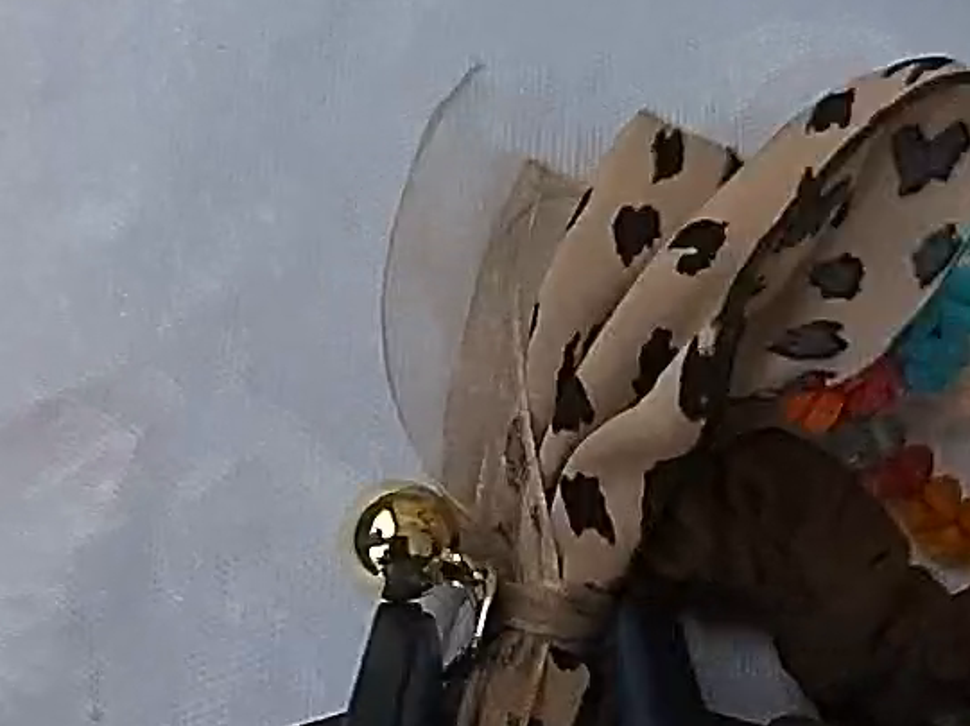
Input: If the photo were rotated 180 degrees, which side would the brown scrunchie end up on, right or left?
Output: Left
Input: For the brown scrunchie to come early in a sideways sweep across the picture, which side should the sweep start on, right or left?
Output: Right
